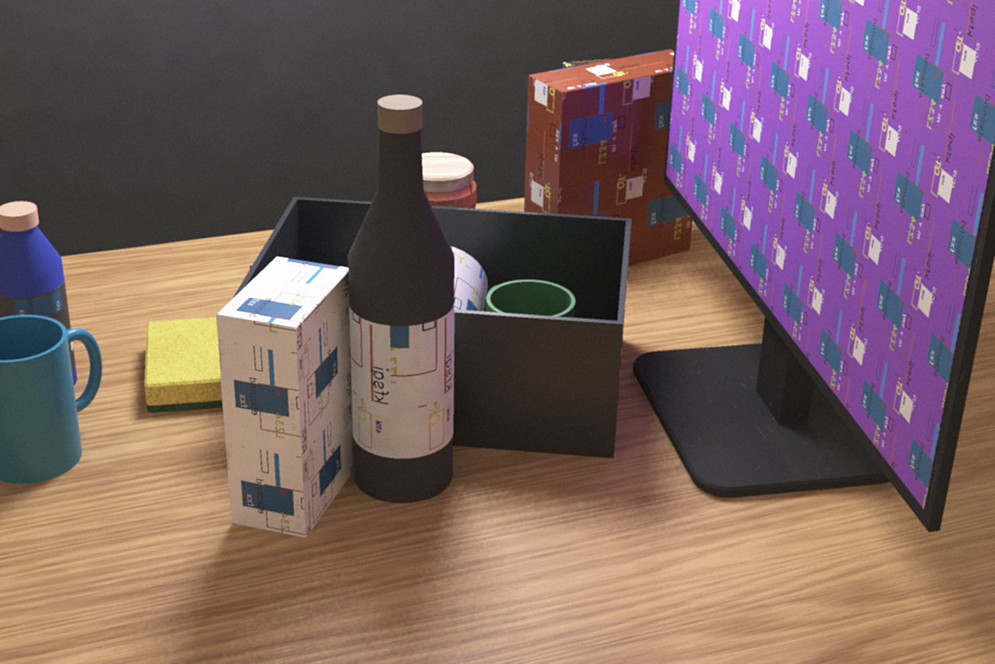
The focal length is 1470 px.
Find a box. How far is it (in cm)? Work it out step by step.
Position in the image: (606, 149)
Edges: (526, 171), (665, 156)
Span in the image = √((665 − 526)² + (171 − 156)²) = 140 px
Real span ≈ 13.9 cm
Distance = focal length × real span / span in the image = 1470 × 13.9 / 140 = 145.9 cm
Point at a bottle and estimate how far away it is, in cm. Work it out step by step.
Position in the image: (402, 324)
Edges: (401, 95), (401, 503)
Span in the image = 503 − 95 = 408 px
Real span ≈ 30.6 cm
Distance = focal length × real span / span in the image = 1470 × 30.6 / 408 = 110.2 cm
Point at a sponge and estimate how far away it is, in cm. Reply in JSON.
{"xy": [182, 365], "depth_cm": 122.0}
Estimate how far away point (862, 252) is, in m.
0.988
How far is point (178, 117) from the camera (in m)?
1.749
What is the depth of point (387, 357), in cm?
104.1
